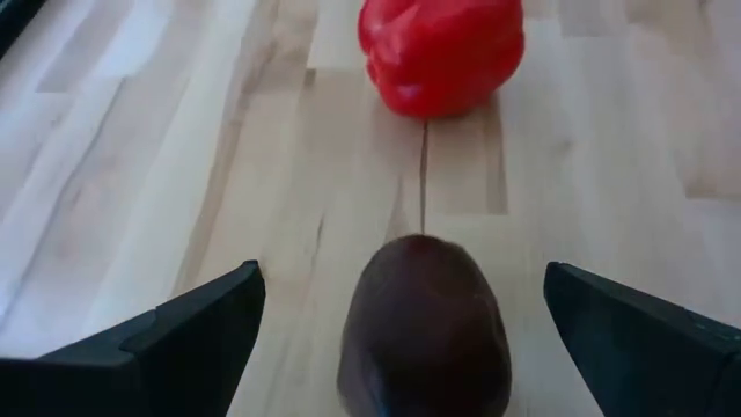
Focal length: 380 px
Q: gripper to the red pepper located at (444, 45) move?? left right up down fwd back
Answer in a sentence.
A: The hand-frame displacement from the fingertips to the red pepper located at (444, 45) is 24 mm to the right, 70 mm up and 101 mm forward.
